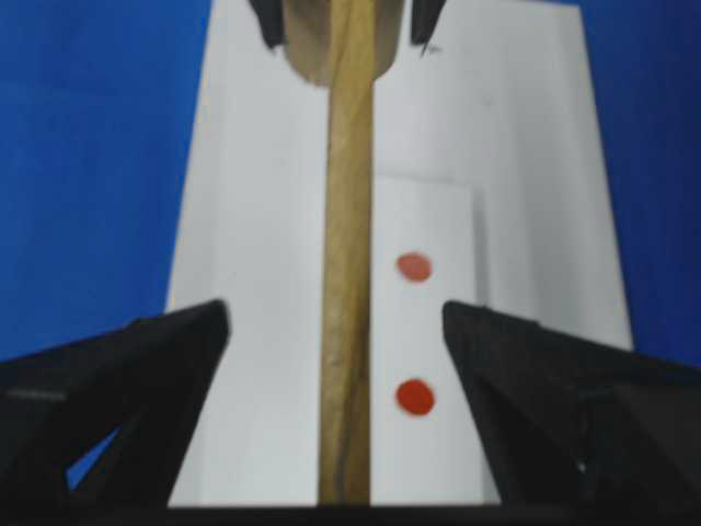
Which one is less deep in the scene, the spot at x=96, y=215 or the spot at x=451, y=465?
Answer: The spot at x=451, y=465
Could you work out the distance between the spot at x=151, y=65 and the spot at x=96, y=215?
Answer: 9.5 centimetres
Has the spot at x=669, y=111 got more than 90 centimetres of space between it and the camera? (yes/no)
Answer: No
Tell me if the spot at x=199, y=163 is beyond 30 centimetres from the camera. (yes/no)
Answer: Yes
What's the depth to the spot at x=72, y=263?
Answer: 32.7 centimetres
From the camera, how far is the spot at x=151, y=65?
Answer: 38.1 centimetres
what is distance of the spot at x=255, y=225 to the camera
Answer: 34.5 centimetres
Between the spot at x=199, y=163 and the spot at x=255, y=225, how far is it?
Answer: 4.5 centimetres
